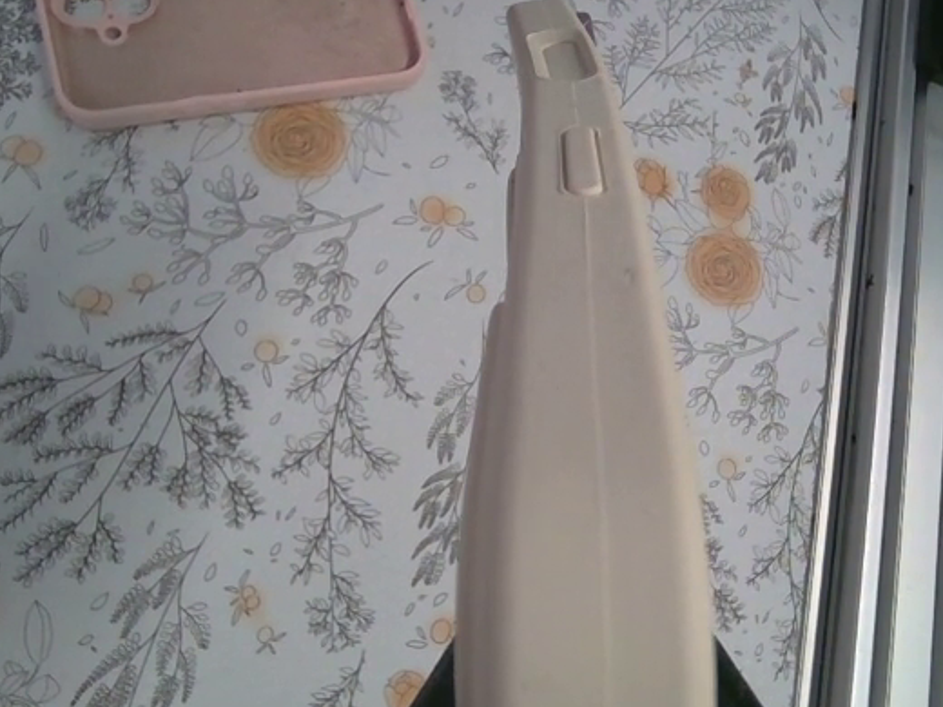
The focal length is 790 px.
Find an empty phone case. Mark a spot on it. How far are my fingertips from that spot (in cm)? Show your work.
Where the fingertips would meet: pixel (584, 620), depth ≈ 9.5 cm
Empty phone case: pixel (233, 28), depth ≈ 34.5 cm
Forward = object depth − fingertip depth = 34.5 − 9.5 = 25.0 cm
Right of the fingertips ≈ -15.0 cm
Down from the fingertips ≈ -17.1 cm
Distance = √(forward² + right² + down²) = √(25.0² + (-15.0)² + (-17.1)²) = 33.8 cm
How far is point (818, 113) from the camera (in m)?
0.420
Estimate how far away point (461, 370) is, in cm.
33.3
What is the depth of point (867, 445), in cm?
37.3
